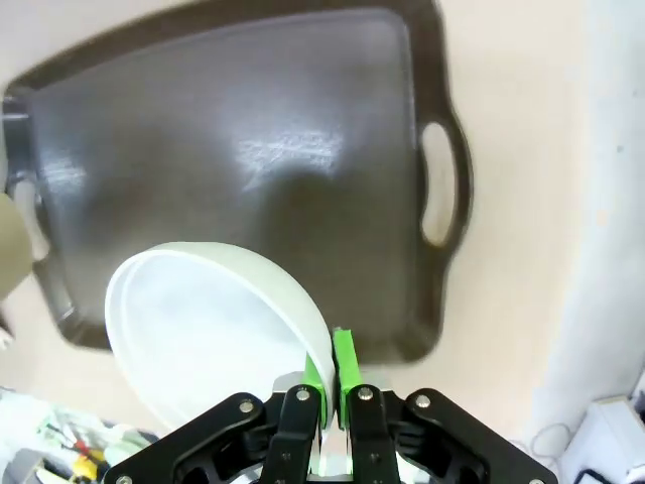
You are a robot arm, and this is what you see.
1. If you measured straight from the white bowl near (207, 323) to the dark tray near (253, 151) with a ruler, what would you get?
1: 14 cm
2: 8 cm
1
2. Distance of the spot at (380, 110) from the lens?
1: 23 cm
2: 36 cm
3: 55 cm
1
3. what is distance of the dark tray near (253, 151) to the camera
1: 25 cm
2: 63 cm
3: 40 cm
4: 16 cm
1
